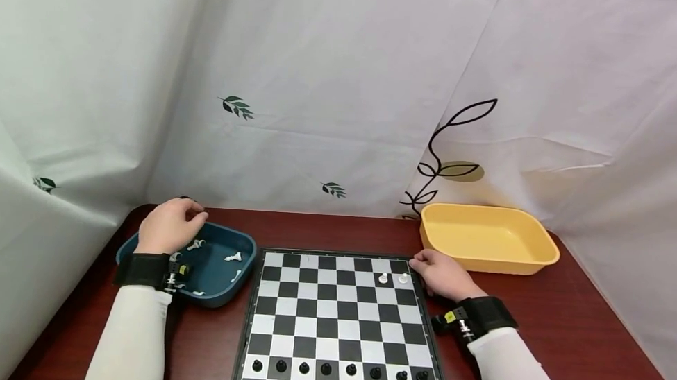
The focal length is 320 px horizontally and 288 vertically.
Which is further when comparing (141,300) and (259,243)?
(259,243)

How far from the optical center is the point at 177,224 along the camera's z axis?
48.8cm

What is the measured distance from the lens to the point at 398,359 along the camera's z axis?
50.1cm

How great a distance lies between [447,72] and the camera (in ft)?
1.73

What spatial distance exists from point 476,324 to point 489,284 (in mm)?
167

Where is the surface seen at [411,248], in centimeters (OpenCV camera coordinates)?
(15.0, 13.8, 69.9)

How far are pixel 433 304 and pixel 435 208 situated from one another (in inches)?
8.79

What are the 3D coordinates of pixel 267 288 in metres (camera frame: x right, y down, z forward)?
(-0.130, 0.201, 0.571)

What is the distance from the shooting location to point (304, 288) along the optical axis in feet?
1.91

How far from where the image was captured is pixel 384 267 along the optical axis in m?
0.64

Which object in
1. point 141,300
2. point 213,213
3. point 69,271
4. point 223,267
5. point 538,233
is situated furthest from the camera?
point 213,213

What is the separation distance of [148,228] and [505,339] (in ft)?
1.85

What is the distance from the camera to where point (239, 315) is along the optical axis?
52.7cm

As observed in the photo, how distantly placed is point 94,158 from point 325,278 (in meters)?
0.46

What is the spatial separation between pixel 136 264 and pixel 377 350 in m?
0.39

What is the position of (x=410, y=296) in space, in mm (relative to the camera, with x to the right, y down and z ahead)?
(126, 214, 596)

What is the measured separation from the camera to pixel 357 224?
0.80 metres

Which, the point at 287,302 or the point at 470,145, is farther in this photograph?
the point at 470,145

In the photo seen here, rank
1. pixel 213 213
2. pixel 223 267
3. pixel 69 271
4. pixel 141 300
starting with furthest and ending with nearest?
pixel 213 213 > pixel 223 267 > pixel 69 271 > pixel 141 300

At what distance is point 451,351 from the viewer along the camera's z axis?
1.773 feet

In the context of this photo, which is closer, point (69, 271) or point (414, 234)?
point (69, 271)

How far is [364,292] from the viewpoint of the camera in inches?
23.39

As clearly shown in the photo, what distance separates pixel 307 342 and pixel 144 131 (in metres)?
0.47
